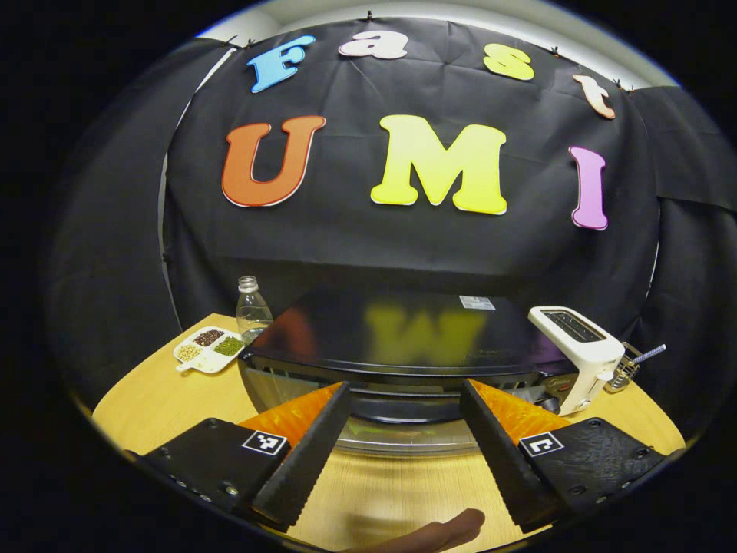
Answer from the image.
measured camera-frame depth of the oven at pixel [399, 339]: 21.8 cm
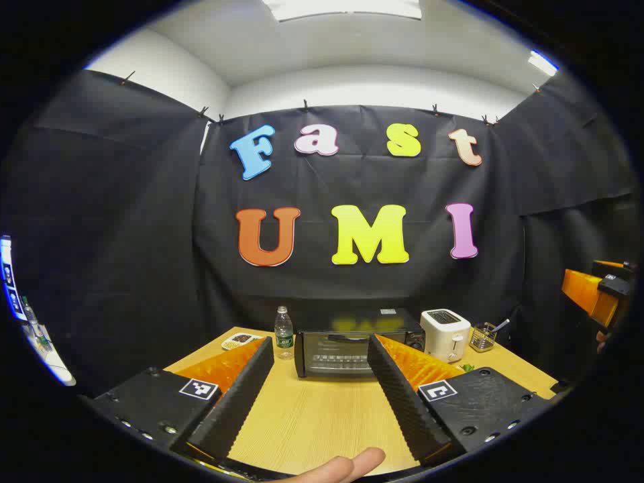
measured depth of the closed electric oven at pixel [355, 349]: 45.6 cm
